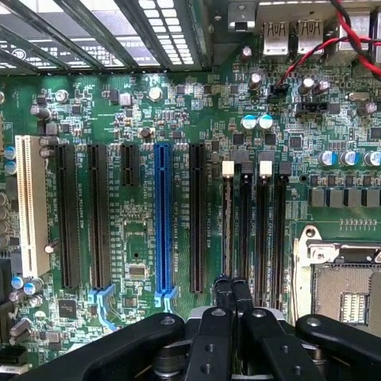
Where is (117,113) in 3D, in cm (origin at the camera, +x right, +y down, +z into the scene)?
(-4.5, -4.7, 19.2)

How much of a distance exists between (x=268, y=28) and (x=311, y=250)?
126 millimetres

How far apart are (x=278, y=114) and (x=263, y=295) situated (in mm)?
109

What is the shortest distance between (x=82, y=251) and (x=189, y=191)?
0.262ft

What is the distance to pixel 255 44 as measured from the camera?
0.176m

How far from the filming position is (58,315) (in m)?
0.209

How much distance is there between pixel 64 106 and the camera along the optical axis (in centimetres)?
19.5

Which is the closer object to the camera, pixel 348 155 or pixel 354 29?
pixel 354 29

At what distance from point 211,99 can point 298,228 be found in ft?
0.304

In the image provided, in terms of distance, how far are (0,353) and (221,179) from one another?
0.187 meters

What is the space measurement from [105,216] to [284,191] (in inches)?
4.33

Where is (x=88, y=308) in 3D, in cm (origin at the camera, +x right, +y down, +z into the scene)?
(-6.7, 7.8, 20.6)

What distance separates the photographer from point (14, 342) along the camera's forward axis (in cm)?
20.2

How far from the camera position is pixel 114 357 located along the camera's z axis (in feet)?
0.273

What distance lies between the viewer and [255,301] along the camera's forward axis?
188 millimetres

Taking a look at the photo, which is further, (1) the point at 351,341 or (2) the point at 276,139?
(2) the point at 276,139

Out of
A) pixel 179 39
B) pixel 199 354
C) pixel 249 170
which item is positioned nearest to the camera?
pixel 199 354

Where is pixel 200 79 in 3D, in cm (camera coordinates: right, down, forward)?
(0.6, -6.6, 18.5)

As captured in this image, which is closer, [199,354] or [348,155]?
[199,354]

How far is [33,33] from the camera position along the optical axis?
137 mm

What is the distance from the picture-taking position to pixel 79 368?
76mm

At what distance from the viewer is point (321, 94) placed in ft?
0.579

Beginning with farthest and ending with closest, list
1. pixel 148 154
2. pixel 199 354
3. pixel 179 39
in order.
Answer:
pixel 148 154 → pixel 179 39 → pixel 199 354
